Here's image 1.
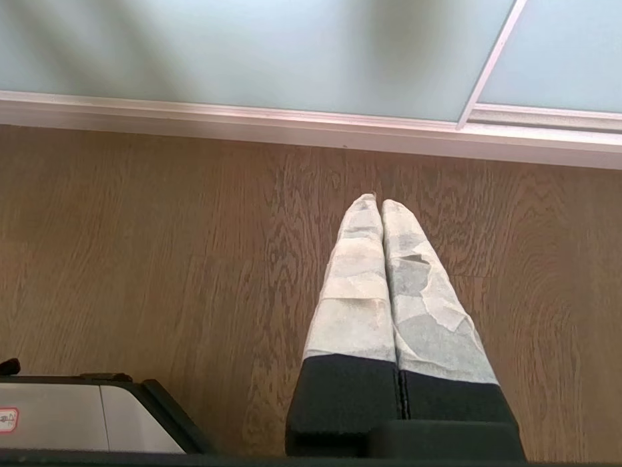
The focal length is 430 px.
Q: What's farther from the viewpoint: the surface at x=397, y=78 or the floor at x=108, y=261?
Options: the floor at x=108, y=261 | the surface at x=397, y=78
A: the floor at x=108, y=261
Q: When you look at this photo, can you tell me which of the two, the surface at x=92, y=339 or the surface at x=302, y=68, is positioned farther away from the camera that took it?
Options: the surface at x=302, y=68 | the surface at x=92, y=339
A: the surface at x=92, y=339
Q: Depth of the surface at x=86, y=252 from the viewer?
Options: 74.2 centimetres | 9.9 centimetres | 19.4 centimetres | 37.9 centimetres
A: 74.2 centimetres
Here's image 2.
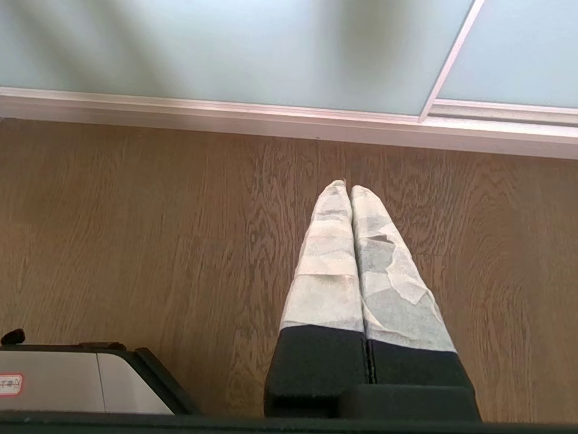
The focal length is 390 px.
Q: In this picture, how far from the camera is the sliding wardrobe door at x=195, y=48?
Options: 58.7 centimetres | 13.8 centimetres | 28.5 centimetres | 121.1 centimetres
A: 58.7 centimetres
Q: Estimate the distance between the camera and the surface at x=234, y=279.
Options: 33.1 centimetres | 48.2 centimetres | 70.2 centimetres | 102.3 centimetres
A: 70.2 centimetres
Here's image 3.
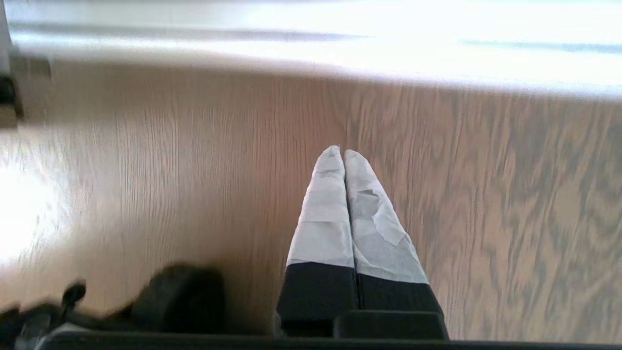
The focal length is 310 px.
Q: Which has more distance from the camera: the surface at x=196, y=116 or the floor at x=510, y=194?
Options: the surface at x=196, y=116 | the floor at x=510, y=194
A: the surface at x=196, y=116
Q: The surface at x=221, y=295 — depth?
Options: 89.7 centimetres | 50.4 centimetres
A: 50.4 centimetres
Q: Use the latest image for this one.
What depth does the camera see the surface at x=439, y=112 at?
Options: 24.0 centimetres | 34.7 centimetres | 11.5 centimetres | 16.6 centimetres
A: 34.7 centimetres
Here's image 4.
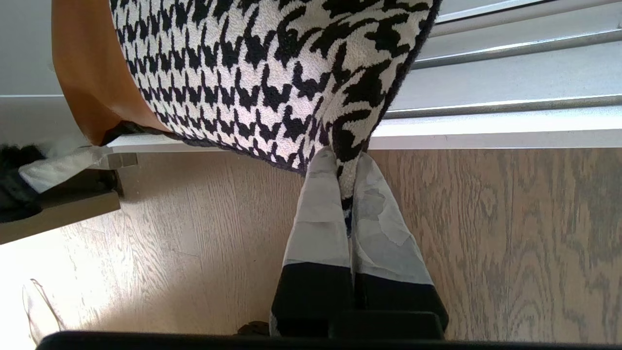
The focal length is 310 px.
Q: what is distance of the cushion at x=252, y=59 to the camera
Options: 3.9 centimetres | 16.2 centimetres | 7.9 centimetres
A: 16.2 centimetres
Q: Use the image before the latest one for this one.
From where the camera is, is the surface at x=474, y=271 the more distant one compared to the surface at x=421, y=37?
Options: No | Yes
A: Yes
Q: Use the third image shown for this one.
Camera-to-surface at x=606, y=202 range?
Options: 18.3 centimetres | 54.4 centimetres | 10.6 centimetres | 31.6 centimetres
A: 31.6 centimetres
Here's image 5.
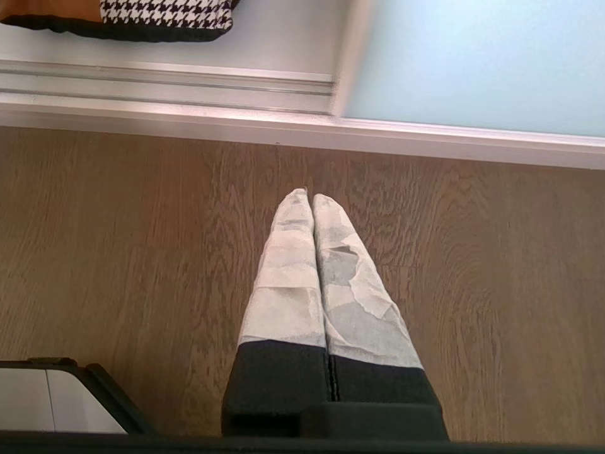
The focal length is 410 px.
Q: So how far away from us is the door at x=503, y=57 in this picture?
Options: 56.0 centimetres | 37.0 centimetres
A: 56.0 centimetres
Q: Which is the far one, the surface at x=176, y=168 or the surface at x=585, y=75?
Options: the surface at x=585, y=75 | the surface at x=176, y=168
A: the surface at x=176, y=168
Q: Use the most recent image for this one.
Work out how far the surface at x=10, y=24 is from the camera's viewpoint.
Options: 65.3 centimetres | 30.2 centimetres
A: 65.3 centimetres
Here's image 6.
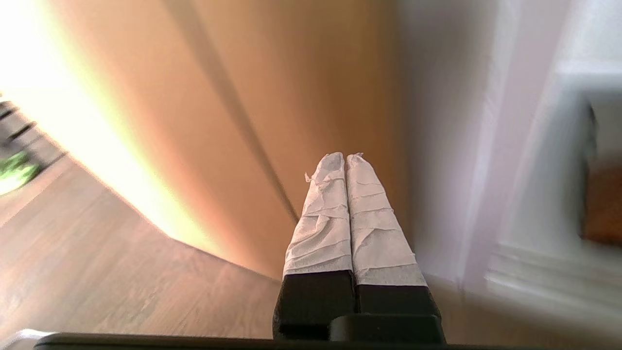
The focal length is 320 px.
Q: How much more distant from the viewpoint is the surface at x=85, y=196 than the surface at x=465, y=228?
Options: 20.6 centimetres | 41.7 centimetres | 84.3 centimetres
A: 84.3 centimetres
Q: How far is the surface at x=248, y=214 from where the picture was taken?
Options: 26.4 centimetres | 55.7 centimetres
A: 55.7 centimetres
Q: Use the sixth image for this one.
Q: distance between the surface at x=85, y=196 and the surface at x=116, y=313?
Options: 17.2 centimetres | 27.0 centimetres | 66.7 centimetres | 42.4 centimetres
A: 66.7 centimetres
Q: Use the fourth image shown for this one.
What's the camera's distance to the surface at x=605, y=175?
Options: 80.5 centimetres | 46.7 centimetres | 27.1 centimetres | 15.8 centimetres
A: 27.1 centimetres
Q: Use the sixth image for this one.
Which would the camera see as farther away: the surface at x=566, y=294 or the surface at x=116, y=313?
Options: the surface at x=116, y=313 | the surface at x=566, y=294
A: the surface at x=116, y=313
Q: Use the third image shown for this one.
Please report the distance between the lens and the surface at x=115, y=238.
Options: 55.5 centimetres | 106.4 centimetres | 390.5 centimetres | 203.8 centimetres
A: 55.5 centimetres
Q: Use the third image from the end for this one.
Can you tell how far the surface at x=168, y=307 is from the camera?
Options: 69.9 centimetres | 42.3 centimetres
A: 69.9 centimetres
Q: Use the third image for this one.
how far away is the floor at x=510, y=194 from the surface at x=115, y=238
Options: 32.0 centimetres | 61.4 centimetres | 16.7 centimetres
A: 61.4 centimetres
